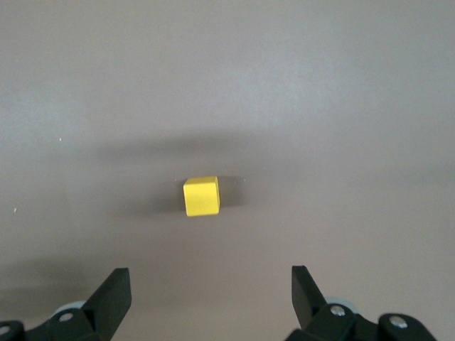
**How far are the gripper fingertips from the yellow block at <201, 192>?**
263 mm

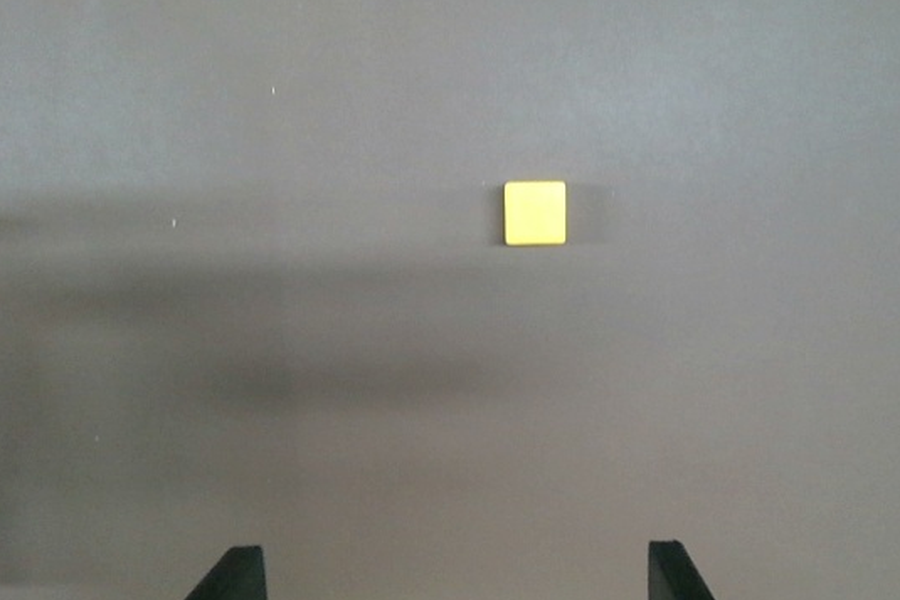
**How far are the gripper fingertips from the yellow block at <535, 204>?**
408 mm

